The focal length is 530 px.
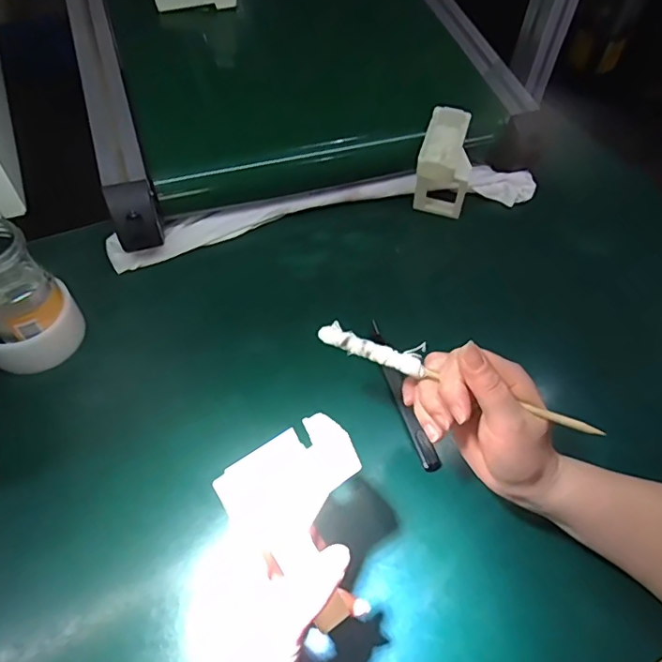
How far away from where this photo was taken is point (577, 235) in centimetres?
71.8

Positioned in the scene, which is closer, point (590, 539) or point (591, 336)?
point (590, 539)

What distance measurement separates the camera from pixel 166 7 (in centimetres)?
64.9

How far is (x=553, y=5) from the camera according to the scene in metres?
0.600

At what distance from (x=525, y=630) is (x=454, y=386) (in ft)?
0.613

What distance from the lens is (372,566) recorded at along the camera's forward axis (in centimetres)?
39.6

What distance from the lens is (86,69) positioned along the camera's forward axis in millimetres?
572

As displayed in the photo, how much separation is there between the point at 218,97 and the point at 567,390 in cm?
66.8

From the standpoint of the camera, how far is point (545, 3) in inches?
23.80

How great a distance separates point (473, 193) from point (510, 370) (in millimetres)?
347

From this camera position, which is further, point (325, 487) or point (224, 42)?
point (224, 42)

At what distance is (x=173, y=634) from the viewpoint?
14.51 inches

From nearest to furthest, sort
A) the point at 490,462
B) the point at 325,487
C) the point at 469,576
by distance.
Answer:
the point at 325,487, the point at 490,462, the point at 469,576

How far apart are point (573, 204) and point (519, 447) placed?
1.618 ft

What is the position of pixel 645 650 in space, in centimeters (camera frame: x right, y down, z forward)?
(21.2, 21.5, 35.1)

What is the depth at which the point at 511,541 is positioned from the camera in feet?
1.317

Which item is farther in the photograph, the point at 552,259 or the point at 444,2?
the point at 552,259

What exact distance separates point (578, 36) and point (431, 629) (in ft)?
5.137

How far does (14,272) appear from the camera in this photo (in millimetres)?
458

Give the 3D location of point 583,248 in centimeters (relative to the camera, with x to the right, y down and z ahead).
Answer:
(35.1, -11.5, 71.6)

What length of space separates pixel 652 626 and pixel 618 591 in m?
0.028

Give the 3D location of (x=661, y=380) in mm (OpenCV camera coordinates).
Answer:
(460, 68, 716)

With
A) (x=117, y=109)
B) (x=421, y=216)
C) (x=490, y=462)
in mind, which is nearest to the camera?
(x=490, y=462)
